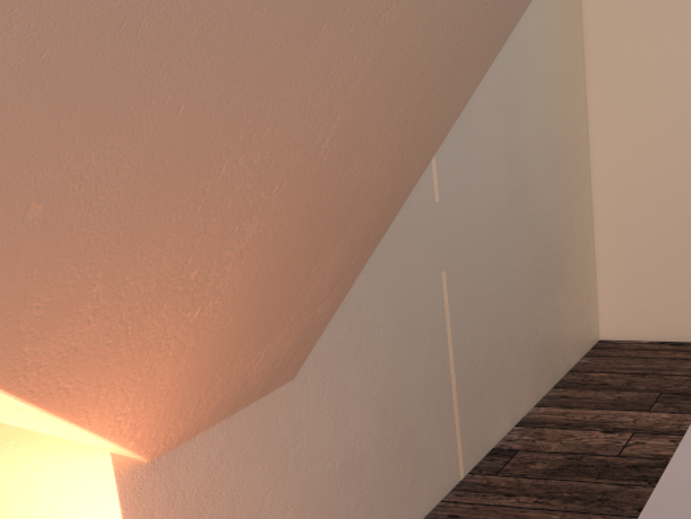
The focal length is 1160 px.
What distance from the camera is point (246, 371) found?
207 centimetres

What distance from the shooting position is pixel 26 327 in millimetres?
1274

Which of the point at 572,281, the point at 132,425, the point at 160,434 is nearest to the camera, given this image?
the point at 132,425

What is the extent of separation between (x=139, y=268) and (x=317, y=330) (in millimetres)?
908

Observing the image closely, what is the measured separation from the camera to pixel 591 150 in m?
4.46

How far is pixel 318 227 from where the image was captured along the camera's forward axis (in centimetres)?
186

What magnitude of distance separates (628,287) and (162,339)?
3198mm

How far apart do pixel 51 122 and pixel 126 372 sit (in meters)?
0.61

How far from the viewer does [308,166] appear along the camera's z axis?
1.64m

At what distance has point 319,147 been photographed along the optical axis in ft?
5.36

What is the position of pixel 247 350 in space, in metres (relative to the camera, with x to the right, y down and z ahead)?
(-0.16, 0.15, 1.99)

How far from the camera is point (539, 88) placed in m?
3.89

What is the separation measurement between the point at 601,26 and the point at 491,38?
2.56 meters

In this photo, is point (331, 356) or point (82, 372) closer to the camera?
point (82, 372)

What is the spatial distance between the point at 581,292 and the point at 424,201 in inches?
61.0

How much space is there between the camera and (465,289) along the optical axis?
327cm

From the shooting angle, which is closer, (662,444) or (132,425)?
(132,425)

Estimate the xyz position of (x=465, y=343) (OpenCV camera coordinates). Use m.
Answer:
(0.34, 0.24, 3.27)

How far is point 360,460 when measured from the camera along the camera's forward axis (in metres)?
2.67

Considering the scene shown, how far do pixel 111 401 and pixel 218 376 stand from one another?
0.35 m

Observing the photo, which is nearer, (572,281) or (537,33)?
(537,33)

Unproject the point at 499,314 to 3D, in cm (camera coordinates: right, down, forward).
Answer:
(47, 17, 353)

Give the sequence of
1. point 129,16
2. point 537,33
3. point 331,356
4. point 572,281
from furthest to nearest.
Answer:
point 572,281, point 537,33, point 331,356, point 129,16
